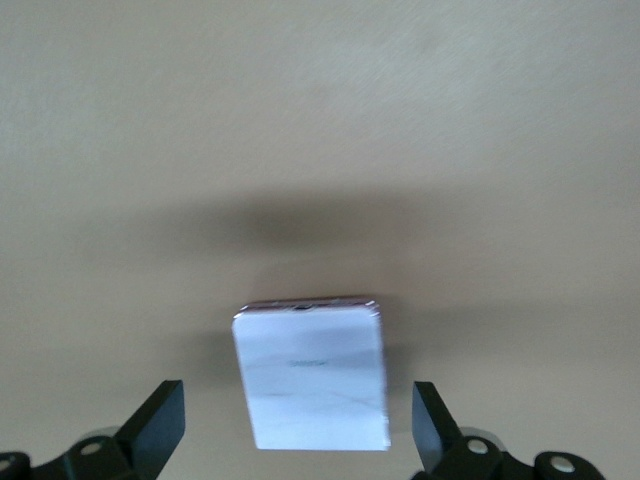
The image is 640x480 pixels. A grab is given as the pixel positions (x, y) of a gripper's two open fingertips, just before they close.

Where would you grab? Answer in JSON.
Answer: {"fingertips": [[232, 368], [404, 362]]}

